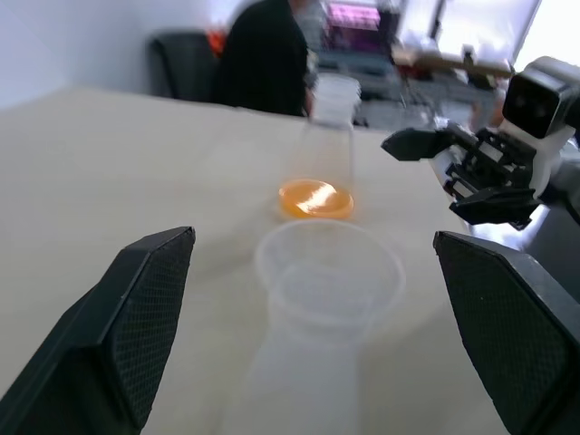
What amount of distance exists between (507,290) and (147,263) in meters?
0.071

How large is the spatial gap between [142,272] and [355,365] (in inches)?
9.15

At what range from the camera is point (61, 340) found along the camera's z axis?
5.5 cm

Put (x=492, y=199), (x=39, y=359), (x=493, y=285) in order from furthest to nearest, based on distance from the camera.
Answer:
(x=492, y=199)
(x=493, y=285)
(x=39, y=359)

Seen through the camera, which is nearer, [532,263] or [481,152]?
[532,263]

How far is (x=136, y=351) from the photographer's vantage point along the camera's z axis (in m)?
0.064

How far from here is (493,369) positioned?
7.3 cm

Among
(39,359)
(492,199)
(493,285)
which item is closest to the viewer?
(39,359)

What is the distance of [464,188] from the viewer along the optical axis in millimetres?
277

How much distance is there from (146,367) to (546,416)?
72mm

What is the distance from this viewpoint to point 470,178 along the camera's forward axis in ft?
0.907

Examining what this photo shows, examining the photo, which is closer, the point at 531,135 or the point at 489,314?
the point at 489,314

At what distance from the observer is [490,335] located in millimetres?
74

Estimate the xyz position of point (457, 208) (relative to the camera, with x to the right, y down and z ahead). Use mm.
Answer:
(111, -7, 236)

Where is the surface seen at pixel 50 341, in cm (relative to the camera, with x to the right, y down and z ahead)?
(-3.8, 1.9, 5.6)

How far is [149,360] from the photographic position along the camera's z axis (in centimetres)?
6.9

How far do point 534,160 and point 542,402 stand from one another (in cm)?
26.1

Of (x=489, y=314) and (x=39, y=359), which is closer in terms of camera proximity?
(x=39, y=359)

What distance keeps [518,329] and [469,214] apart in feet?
0.632

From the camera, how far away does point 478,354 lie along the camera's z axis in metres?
0.078

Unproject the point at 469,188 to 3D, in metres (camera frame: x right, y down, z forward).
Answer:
(0.139, -0.024, 0.275)

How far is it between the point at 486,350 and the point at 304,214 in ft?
1.106

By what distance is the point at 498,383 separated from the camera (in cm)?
7.1
